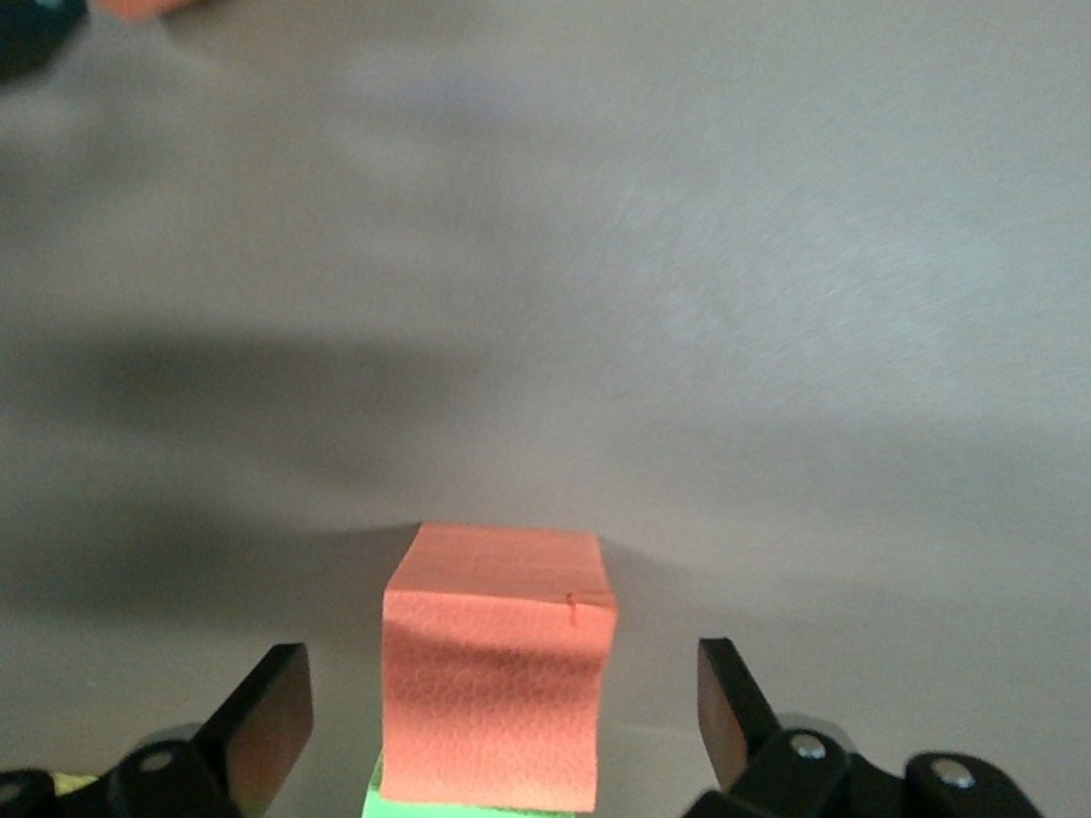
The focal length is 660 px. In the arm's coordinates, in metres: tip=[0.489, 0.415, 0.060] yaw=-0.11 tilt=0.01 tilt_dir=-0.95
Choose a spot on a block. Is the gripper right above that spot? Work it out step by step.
Block: at (498, 614)
Where the gripper would land: (505, 649)
Error right in the picture ≈ -0.001 m
Error up in the picture ≈ 0.010 m
Picture right, in the arm's axes = (cos(yaw), sin(yaw)) = (cos(-0.11), sin(-0.11)) = (0.994, -0.110)
Picture up, in the arm's axes = (-sin(yaw), cos(yaw)) = (0.110, 0.994)
Move = error right × picture right + error up × picture up = -0.001 × (0.994, -0.110) + 0.010 × (0.110, 0.994) = (0.000, 0.010) m
Target = tip + move = (0.489, 0.415) + (0.000, 0.010) = (0.489, 0.425) m
Distance to move = √(0.000² + 0.010²) = 0.010 m
Lined up (within 0.02 m)? 0.010 < 0.02, so yes
